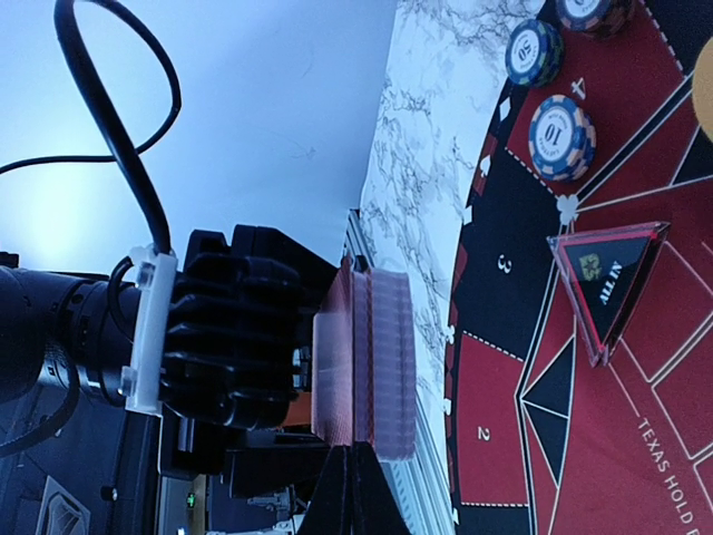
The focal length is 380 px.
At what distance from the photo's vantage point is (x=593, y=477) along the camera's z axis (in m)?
0.136

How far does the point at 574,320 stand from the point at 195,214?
63.4cm

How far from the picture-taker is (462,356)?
0.897ft

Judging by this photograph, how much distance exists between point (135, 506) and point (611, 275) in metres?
4.851

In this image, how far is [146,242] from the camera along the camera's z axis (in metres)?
0.667

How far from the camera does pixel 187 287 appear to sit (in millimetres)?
77

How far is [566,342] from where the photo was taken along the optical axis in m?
0.169

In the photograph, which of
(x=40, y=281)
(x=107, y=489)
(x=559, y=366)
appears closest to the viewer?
(x=40, y=281)

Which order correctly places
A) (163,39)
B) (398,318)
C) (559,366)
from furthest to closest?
(163,39) > (559,366) > (398,318)

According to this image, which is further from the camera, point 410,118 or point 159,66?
point 159,66

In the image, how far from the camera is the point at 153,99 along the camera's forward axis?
506 millimetres

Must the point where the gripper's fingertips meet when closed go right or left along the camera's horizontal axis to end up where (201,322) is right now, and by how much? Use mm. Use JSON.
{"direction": "left", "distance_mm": 29}

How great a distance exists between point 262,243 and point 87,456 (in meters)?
4.541

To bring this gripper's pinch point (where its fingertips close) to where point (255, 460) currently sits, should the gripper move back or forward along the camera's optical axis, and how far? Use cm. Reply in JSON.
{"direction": "forward", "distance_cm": 3.5}

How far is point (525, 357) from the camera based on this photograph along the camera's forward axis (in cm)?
20.2

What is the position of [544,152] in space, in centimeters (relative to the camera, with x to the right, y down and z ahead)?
(9.8, -5.6, 16.9)

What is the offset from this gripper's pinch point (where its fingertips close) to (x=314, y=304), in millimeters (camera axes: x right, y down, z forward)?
(-15, -34, 72)

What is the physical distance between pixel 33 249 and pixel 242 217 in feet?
1.574

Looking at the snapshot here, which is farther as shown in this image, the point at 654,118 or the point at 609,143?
the point at 609,143

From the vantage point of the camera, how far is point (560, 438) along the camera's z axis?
0.163 meters

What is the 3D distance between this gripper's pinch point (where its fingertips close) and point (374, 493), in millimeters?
26

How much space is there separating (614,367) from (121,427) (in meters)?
5.331

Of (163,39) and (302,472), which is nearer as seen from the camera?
(302,472)

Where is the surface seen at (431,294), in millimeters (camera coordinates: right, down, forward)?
(76, 27, 339)

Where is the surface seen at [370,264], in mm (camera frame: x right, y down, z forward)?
(32, 0, 540)

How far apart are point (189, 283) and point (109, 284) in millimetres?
84

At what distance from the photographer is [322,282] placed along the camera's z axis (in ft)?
0.537
